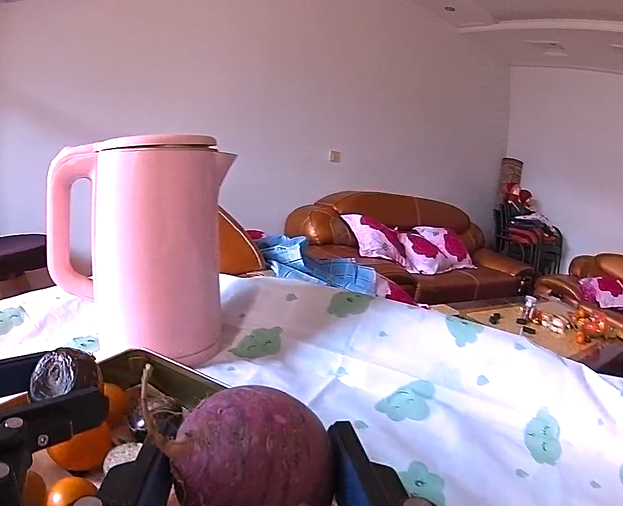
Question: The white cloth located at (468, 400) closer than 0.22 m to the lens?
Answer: no

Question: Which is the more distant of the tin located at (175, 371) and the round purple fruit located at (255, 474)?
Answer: the tin

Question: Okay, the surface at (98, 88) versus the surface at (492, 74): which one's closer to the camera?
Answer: the surface at (98, 88)

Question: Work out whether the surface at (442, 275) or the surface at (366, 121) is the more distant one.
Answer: the surface at (366, 121)

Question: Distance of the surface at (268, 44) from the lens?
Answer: 2.57 m

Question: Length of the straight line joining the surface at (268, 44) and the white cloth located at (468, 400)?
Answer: 2.82 m

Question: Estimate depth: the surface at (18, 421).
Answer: 0.10 m

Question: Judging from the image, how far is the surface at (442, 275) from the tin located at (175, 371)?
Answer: 2.59 m

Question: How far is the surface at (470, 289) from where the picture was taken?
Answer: 2.65 m

